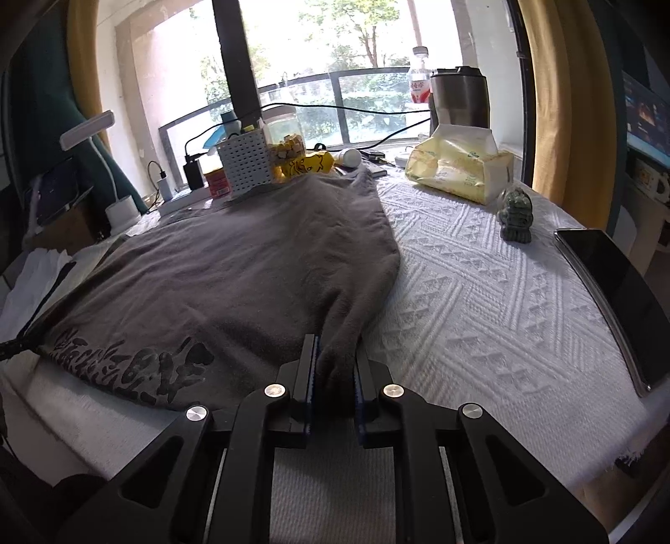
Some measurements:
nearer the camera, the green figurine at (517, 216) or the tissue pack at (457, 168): The green figurine.
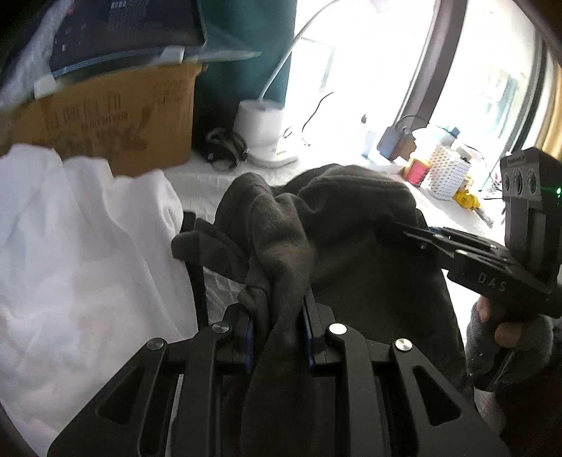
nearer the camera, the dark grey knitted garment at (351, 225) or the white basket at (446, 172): The dark grey knitted garment.
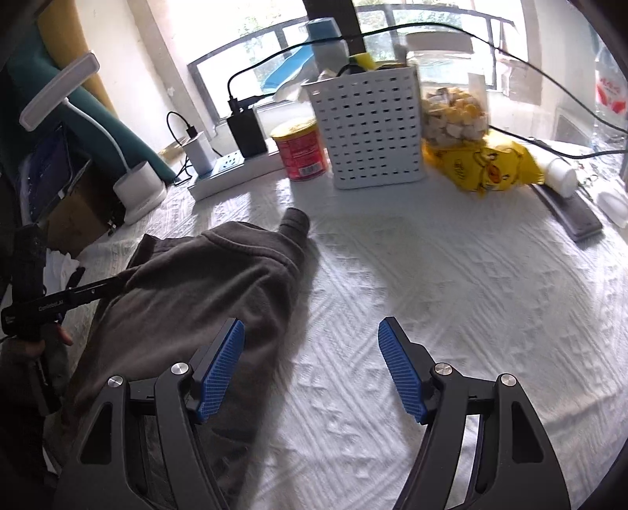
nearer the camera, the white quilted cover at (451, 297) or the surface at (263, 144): The white quilted cover at (451, 297).
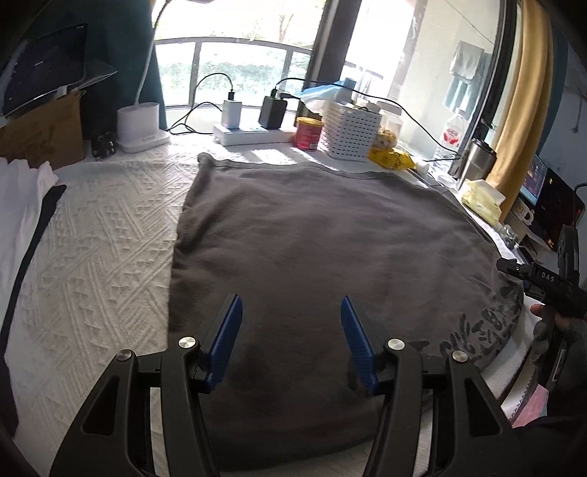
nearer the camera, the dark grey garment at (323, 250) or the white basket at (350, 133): The dark grey garment.
